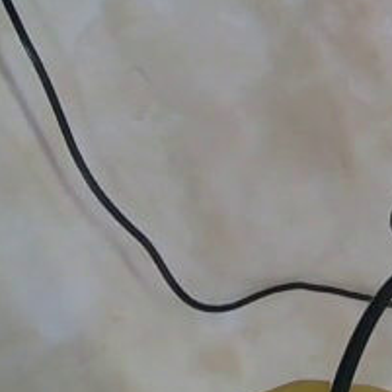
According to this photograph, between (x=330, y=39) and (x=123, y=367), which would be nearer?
(x=123, y=367)

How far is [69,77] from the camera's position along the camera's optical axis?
0.196 meters

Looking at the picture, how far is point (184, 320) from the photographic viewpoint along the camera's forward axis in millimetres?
202

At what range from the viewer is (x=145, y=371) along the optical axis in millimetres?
196

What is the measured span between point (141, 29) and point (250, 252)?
2.60 inches

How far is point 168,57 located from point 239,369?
84 millimetres

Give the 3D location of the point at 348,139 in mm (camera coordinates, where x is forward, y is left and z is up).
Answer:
(227, -46, 17)

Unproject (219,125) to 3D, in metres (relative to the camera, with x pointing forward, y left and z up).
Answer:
(0.211, -0.007, 0.019)

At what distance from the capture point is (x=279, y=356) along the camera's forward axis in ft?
0.693

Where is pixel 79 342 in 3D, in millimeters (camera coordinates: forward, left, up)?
(191, 27, -34)

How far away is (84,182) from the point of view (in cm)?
19.4

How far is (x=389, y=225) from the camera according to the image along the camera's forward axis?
0.231 metres

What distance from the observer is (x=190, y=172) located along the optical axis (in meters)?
0.206

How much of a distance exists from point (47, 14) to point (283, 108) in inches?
2.71

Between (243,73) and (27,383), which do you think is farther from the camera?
(243,73)

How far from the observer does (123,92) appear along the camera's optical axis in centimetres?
20.0

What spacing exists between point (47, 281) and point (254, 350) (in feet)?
0.189

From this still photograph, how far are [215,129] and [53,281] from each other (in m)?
0.057

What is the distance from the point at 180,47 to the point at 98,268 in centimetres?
6.2

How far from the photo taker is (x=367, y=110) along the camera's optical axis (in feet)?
0.759
